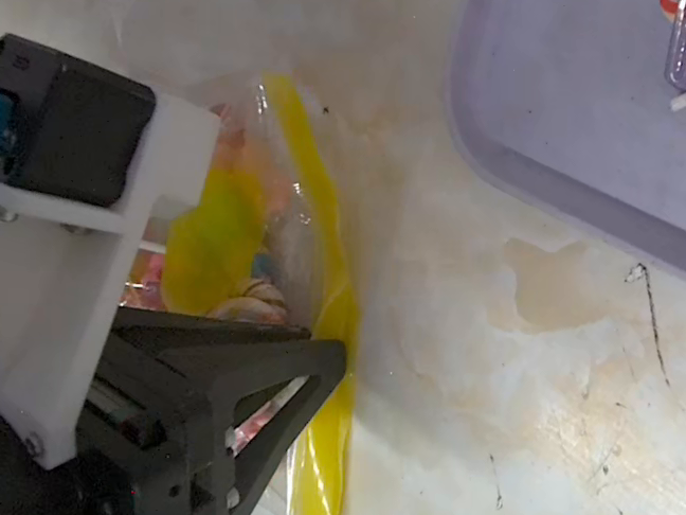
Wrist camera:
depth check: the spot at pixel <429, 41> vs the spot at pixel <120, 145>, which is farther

spot at pixel <429, 41>

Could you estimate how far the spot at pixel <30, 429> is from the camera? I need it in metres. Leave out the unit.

0.220

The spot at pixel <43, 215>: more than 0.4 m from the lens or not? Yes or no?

no

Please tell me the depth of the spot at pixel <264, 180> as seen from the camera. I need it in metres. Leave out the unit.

0.318

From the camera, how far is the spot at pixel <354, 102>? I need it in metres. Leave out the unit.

0.293

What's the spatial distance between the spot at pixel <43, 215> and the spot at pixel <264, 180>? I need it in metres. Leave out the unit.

0.125

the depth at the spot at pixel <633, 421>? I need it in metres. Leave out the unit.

0.213

